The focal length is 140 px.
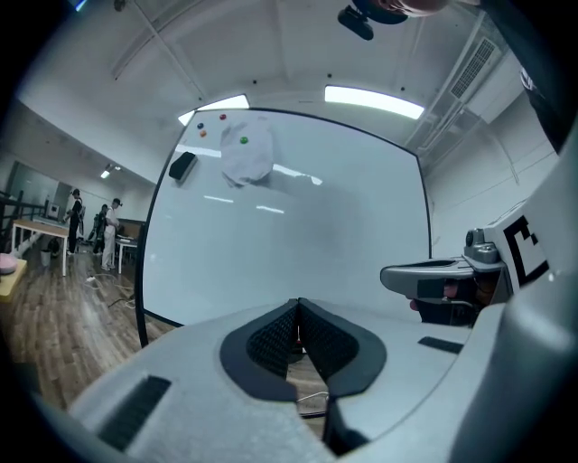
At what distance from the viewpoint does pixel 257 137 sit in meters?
0.447

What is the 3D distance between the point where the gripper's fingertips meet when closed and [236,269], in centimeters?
34.2

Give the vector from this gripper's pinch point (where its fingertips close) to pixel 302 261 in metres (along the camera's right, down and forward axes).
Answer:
(0.026, 0.043, 0.308)

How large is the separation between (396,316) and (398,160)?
0.718m

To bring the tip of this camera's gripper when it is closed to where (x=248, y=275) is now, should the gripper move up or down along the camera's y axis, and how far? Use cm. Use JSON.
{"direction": "down", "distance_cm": 8.2}

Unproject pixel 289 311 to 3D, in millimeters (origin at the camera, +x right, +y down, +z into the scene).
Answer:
(-2, 56, 87)

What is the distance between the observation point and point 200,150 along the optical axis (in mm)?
435

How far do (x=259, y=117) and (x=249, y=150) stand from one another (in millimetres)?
182

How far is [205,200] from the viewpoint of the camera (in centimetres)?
41.3

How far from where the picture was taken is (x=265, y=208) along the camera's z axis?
429 millimetres

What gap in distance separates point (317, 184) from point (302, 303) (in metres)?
0.434

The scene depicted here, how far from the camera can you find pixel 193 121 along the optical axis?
17.75 inches

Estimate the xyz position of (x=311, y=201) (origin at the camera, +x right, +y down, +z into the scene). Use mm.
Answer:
(64, -100, 449)

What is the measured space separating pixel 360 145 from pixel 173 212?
802 millimetres

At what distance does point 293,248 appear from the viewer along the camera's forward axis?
42.1cm

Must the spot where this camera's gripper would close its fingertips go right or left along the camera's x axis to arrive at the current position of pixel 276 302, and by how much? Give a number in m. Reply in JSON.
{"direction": "left", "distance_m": 0.055}

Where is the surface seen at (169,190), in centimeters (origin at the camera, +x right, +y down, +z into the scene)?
(-46.3, -15.3, 40.2)

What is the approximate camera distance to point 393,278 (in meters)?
0.125

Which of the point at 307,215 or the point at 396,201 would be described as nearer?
the point at 307,215

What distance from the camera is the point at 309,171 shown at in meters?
0.465

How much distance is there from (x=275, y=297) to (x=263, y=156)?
45.2cm

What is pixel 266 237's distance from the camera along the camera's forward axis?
0.417m

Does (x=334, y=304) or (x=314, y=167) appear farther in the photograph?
(x=314, y=167)

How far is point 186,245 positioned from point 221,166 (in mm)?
299

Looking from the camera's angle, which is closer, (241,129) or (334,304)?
(334,304)
